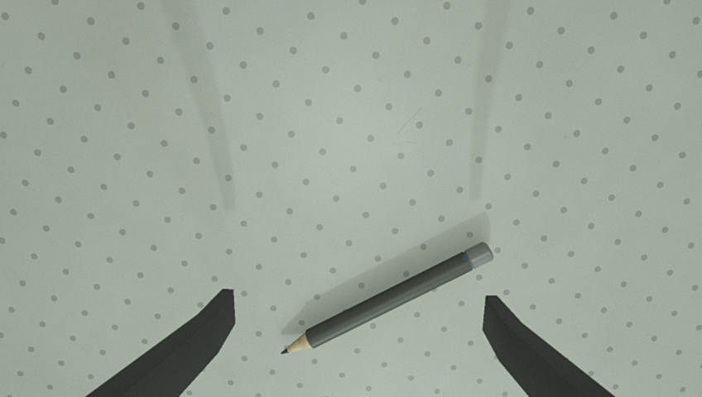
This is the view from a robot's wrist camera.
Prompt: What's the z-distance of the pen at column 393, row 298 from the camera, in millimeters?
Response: Approximately 175 mm.

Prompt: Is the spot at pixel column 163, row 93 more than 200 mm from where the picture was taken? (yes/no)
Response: No.

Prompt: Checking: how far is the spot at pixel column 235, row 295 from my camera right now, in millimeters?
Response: The spot at pixel column 235, row 295 sits about 184 mm away.

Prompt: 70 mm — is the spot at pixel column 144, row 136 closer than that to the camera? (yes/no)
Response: No.

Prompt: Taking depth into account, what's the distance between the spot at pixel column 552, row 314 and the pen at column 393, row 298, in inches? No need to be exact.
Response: Just about 3 in.

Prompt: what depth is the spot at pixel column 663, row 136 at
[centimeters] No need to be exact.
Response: Somewhere near 17 cm.

